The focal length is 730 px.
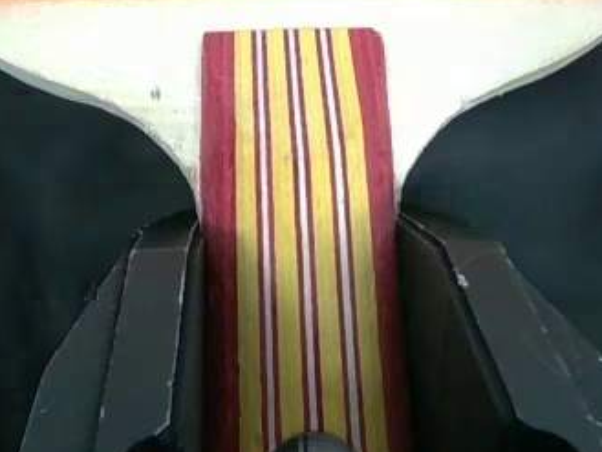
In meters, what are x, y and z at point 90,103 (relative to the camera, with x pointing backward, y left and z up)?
(-0.103, 0.031, 0.018)

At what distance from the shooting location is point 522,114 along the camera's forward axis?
0.113 metres

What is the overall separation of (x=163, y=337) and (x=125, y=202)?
0.153 ft

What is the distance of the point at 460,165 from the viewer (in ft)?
0.352

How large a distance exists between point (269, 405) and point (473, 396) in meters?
0.023

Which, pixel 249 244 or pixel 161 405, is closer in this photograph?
pixel 161 405

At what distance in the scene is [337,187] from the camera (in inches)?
3.61

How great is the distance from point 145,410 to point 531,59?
77 millimetres

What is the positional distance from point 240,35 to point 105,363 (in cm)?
5.4

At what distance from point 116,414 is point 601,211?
0.082 meters

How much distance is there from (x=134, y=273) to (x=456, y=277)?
0.108ft

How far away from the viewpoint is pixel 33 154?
111 millimetres

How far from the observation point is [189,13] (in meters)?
0.102

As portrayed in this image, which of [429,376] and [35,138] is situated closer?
[429,376]

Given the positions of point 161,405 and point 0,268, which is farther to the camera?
point 0,268

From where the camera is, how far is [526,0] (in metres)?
0.110

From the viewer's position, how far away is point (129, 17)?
0.101 m

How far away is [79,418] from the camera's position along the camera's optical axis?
62 mm

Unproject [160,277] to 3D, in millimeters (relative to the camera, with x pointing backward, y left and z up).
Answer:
(-75, 15, -5)

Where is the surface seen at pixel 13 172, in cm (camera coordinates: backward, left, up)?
(-11.0, 4.6, 0.8)

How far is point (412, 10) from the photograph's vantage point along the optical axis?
0.106 metres
